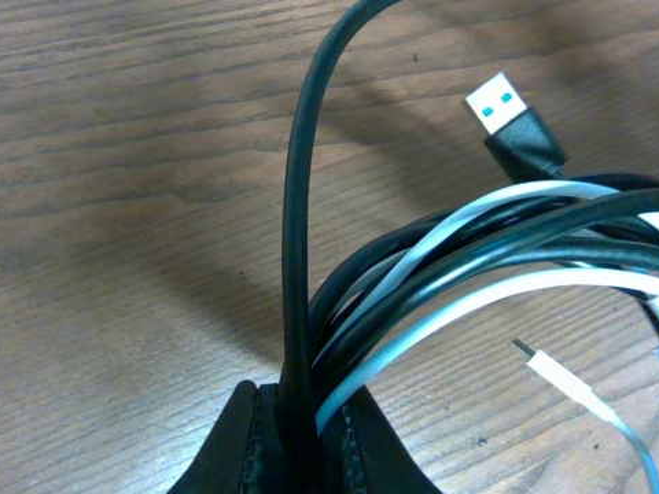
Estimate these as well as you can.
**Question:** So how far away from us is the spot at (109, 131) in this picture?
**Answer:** Approximately 7.7 inches.

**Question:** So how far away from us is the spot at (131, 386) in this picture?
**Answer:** Approximately 7.2 inches.

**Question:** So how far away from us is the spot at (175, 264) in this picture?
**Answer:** Approximately 7.7 inches.

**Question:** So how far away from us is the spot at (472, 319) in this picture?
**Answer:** Approximately 9.1 inches.

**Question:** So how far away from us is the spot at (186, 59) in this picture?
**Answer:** Approximately 8.3 inches.

